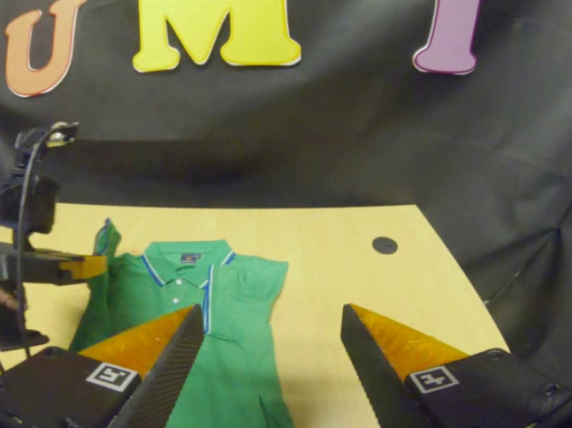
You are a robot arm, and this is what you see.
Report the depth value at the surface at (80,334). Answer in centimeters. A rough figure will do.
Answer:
Approximately 31 cm
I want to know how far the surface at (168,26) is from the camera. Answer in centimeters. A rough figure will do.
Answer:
Approximately 39 cm
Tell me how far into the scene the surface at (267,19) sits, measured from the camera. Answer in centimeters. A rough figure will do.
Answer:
Approximately 38 cm
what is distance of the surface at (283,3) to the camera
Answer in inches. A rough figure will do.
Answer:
Approximately 14 in
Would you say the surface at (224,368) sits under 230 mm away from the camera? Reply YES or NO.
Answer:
NO
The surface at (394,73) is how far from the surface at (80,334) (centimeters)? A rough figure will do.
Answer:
Approximately 75 cm
